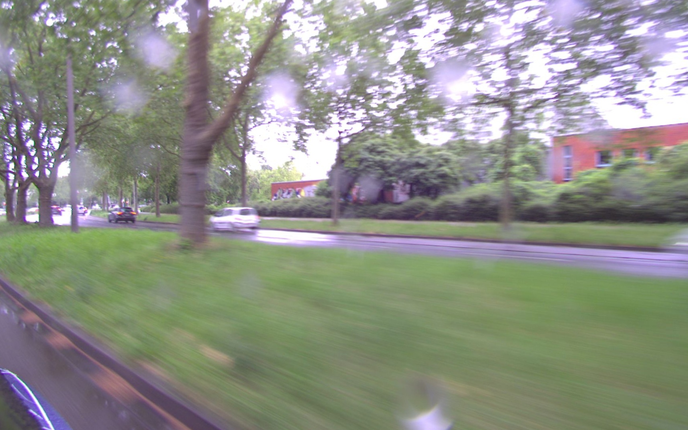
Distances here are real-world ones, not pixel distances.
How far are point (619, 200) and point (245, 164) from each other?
81.1 ft

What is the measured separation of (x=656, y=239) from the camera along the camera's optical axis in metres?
12.4

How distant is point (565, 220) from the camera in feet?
56.4

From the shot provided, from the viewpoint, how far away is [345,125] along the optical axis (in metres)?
26.8

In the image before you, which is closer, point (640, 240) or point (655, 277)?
point (655, 277)

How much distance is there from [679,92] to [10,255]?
2335 cm

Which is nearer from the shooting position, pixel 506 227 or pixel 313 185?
pixel 506 227

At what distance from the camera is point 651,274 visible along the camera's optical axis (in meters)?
5.14

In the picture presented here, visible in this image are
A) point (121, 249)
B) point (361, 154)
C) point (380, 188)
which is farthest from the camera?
point (380, 188)

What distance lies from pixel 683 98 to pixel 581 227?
24.1ft

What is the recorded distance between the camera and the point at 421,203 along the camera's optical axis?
27.4 metres

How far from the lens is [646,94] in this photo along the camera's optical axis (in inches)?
476

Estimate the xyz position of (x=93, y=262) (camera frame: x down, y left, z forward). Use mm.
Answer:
(835, 4568, 7405)

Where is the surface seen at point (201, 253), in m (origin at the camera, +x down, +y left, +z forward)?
(0.73, 2.81, 7.99)

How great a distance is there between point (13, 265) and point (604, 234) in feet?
54.2

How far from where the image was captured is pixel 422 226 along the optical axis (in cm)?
1925

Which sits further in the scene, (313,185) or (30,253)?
(313,185)

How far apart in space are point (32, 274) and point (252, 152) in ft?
99.6

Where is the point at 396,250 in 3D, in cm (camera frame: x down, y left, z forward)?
(74, -114, 867)

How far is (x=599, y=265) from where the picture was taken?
5.74 m

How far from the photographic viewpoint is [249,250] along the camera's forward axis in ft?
25.7

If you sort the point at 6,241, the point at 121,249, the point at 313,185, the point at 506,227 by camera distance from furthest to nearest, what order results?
the point at 313,185 → the point at 506,227 → the point at 6,241 → the point at 121,249

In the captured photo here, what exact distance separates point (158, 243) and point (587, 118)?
2023 cm
